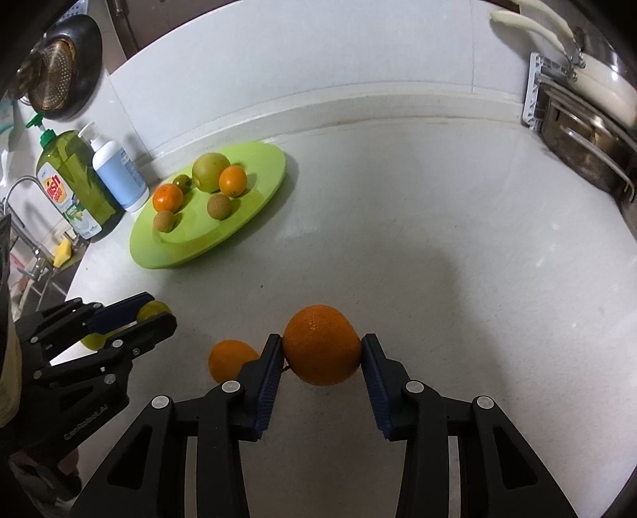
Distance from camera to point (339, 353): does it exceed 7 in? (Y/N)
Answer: N
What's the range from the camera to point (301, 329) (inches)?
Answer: The camera is separated from point (301, 329) by 4.2 in.
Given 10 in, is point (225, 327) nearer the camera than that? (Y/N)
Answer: Y
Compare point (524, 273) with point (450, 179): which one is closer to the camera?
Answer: Checking point (524, 273) against point (450, 179), the one with less depth is point (524, 273).
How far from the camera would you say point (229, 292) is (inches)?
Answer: Point (229, 292) is at a depth of 7.4 in.
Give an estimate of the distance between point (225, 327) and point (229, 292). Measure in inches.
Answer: Point (225, 327) and point (229, 292) are 1.2 in apart.
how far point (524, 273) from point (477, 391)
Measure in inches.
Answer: The actual distance between point (524, 273) and point (477, 391) is close to 4.1 in.
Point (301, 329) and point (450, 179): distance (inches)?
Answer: The distance from point (301, 329) to point (450, 179) is 8.7 in.
